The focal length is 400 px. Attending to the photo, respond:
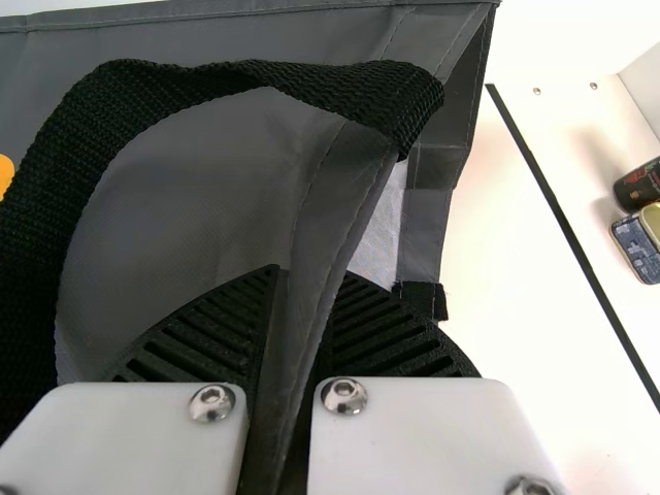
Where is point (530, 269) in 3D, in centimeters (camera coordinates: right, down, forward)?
(24.2, 3.4, 48.3)

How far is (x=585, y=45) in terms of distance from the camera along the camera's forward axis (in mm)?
576

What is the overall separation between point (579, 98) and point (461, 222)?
1.170 ft

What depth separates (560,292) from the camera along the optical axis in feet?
1.59

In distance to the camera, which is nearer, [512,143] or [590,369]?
[590,369]

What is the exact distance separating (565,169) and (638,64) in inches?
11.30

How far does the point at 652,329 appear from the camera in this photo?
510 mm

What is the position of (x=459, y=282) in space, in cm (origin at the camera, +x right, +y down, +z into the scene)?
(14.3, 4.5, 44.5)

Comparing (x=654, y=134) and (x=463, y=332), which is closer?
(x=463, y=332)

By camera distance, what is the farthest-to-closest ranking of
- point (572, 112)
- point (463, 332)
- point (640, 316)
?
point (572, 112) → point (640, 316) → point (463, 332)

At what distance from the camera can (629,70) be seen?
2.240 ft

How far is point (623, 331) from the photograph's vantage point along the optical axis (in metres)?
0.49

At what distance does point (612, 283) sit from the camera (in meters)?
0.52

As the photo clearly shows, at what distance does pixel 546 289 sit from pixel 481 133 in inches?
8.54

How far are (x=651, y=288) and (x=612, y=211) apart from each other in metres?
0.11

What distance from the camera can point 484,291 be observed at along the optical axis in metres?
0.45

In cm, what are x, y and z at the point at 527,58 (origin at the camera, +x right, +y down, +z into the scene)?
(27.4, -25.4, 55.3)

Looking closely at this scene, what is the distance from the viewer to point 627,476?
1.387 feet

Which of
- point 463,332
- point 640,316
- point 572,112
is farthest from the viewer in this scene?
point 572,112

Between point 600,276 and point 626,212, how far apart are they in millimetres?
127

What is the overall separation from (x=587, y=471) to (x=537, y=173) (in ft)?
1.17

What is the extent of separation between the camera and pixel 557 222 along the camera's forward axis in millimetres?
525
